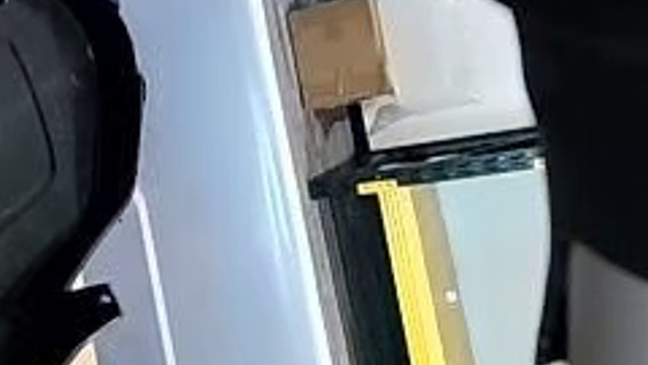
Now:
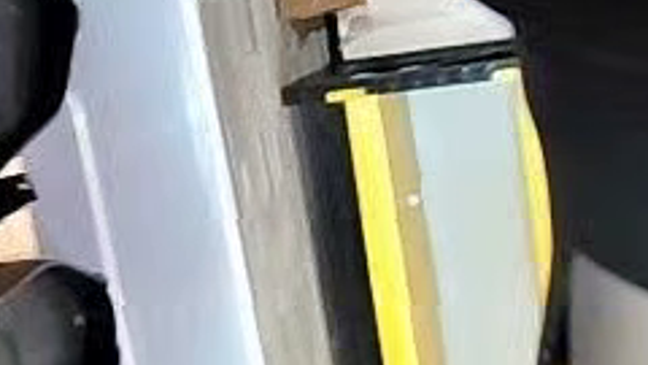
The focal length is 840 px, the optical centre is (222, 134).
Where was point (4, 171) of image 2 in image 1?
[77, 281]
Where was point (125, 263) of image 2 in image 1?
out of view
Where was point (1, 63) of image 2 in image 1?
[67, 156]
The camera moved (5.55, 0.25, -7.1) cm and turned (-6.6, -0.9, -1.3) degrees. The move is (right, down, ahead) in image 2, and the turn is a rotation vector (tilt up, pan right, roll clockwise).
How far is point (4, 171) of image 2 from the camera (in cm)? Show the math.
Match in image 1: (77, 281)
Lens distortion: small
Without the rotation = (77, 281) rotated by (6.6, 0.9, 1.3) degrees = (90, 179)
Parallax in x = 90 - 4 = 86 px
Pixels from centre = 90 - 222 = -132 px
Depth = (focal length × move right - pixels from centre × move ahead) / parallax = (840 × 5.55 - (-132) × (-7.1)) / 86 = (4662 - 937.2) / 86 = 3724.8 / 86 = 43.3 cm
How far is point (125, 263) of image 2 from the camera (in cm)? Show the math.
Match in image 1: out of view, so can't triangulate
Depth ≈ 54.8 cm
